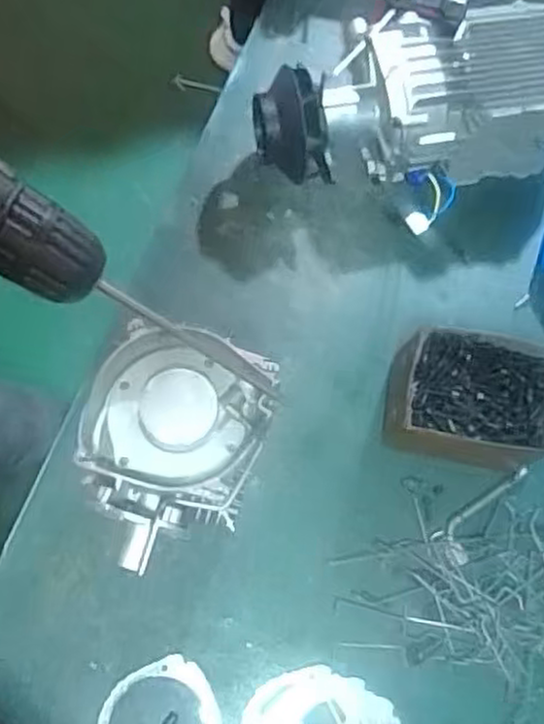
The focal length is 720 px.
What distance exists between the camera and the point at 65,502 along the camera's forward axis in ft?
2.13

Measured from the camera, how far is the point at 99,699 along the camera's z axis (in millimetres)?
604

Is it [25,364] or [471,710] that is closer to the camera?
[471,710]

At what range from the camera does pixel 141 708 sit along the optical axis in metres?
0.60

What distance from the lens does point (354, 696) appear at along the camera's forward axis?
1.991ft

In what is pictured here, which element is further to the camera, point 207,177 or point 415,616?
point 207,177

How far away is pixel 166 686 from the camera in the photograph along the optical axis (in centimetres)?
61.0

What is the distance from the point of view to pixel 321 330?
0.73 m

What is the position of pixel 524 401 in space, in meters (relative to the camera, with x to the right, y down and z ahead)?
(0.223, 0.035, 0.629)

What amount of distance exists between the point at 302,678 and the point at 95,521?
0.752ft

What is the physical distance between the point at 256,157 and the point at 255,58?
127mm

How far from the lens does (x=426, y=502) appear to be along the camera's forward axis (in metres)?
0.66

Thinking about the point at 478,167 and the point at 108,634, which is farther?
the point at 478,167

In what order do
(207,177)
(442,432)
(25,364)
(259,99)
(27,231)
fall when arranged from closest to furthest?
(27,231) → (442,432) → (259,99) → (207,177) → (25,364)

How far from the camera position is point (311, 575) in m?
0.64

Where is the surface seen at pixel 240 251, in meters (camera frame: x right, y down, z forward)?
(-0.032, -0.113, 0.750)

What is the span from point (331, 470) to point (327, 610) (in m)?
0.13

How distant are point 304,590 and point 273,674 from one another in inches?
2.95

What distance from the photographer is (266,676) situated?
0.61 metres

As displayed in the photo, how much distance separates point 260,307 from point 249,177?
0.14 meters

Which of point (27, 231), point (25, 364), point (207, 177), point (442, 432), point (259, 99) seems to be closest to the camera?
point (27, 231)

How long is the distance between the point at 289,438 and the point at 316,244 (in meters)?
0.21

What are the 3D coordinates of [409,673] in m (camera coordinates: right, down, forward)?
(0.120, 0.273, 0.617)
